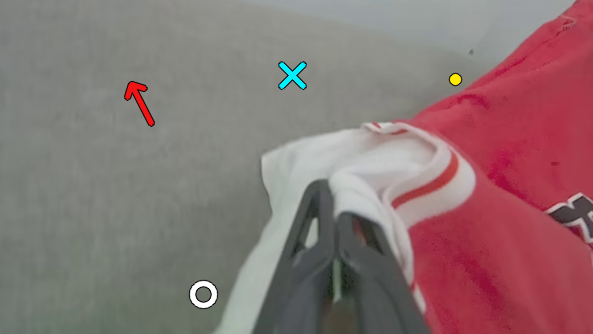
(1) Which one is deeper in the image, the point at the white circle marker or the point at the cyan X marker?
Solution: the point at the cyan X marker
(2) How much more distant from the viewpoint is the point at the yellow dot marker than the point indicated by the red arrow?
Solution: 17.1 centimeters
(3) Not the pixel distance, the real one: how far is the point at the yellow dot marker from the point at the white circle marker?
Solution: 33.1 centimeters
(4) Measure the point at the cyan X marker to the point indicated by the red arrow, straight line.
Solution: 10.8 centimeters
